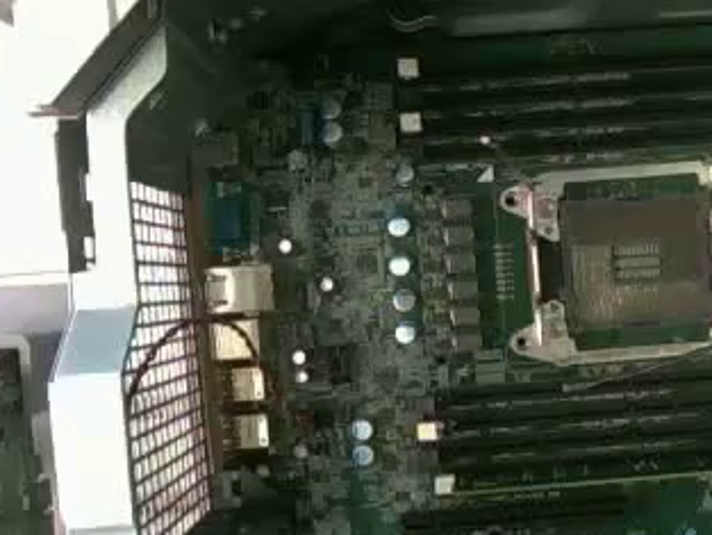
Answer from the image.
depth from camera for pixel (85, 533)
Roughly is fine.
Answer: 0.21 m
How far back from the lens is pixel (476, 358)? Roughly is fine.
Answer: 0.35 m
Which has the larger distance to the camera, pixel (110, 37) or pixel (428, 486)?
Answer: Pixel (428, 486)
